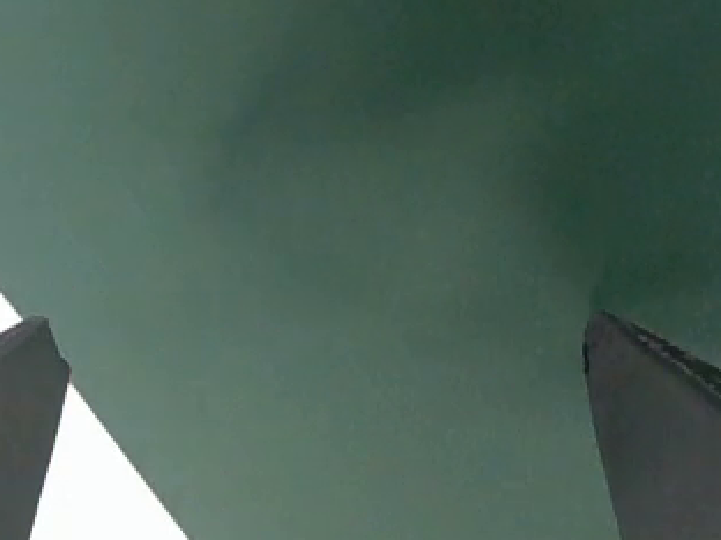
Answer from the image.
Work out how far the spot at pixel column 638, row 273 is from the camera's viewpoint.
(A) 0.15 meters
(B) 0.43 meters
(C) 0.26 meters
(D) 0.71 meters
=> A
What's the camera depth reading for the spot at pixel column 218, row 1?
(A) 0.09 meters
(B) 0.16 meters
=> B
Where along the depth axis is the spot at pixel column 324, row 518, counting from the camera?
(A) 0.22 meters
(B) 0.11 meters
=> A
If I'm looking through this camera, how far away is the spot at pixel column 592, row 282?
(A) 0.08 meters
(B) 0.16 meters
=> B
